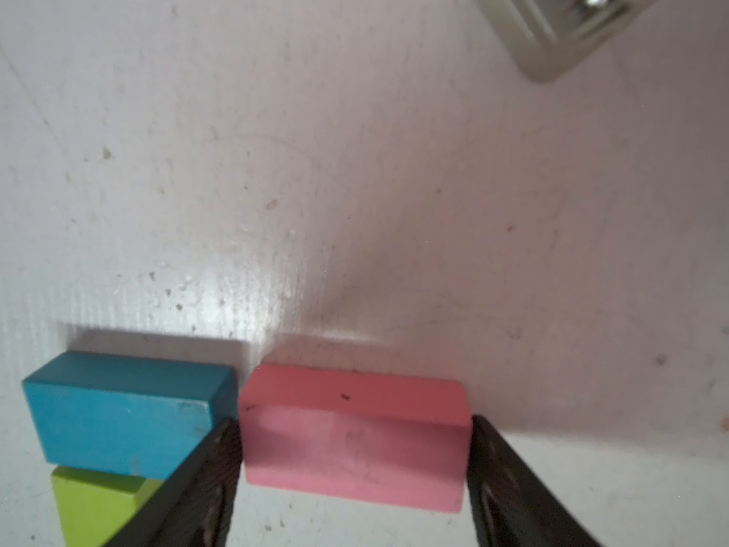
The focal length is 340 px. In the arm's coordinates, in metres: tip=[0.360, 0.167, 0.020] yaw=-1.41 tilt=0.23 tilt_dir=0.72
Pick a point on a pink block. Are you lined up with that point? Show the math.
Pink block: pixel (350, 435)
Where the gripper would land: (360, 435)
Offset right in the picture ~ -0.002 m
Offset up in the picture ~ 0.006 m
Picture right, in the arm's axes = (cos(yaw), sin(yaw)) = (cos(-1.41), sin(-1.41)) = (0.160, -0.987)
Picture up, in the arm's axes = (-sin(yaw), cos(yaw)) = (0.987, 0.160)
Move = offset right * picture right + offset up * picture up = -0.002 * (0.160, -0.987) + 0.006 * (0.987, 0.160) = (0.006, 0.003) m
New position = tip + move = (0.360, 0.167) + (0.006, 0.003) = (0.366, 0.170) m
Length of the move = sqrt(0.006**2 + 0.003**2) = 0.007 m
Lined up (within 0.02 m)? 0.007 < 0.02, so yes
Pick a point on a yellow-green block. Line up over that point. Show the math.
Yellow-green block: pixel (98, 499)
Where the gripper would land: (360, 435)
Offset right in the picture ~ -0.086 m
Offset up in the picture ~ -0.033 m
Picture right, in the arm's axes = (cos(yaw), sin(yaw)) = (cos(-1.41), sin(-1.41)) = (0.160, -0.987)
Picture up, in the arm's axes = (-sin(yaw), cos(yaw)) = (0.987, 0.160)
Move = offset right * picture right + offset up * picture up = -0.086 * (0.160, -0.987) + (-0.033) * (0.987, 0.160) = (-0.046, 0.080) m
New position = tip + move = (0.360, 0.167) + (-0.046, 0.080) = (0.314, 0.247) m
Length of the move = sqrt((-0.046)**2 + 0.080**2) = 0.092 m
Lined up already (within 0.02 m)? 0.092 >= 0.02, so no
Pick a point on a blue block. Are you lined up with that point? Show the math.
Blue block: pixel (122, 413)
Where the gripper would land: (360, 435)
Offset right in the picture ~ -0.069 m
Offset up in the picture ~ 0.002 m
Picture right, in the arm's axes = (cos(yaw), sin(yaw)) = (cos(-1.41), sin(-1.41)) = (0.160, -0.987)
Picture up, in the arm's axes = (-sin(yaw), cos(yaw)) = (0.987, 0.160)
Move = offset right * picture right + offset up * picture up = -0.069 * (0.160, -0.987) + 0.002 * (0.987, 0.160) = (-0.009, 0.068) m
New position = tip + move = (0.360, 0.167) + (-0.009, 0.068) = (0.351, 0.235) m
Length of the move = sqrt((-0.009)**2 + 0.068**2) = 0.069 m
Lined up (within 0.02 m)? 0.069 >= 0.02, so no
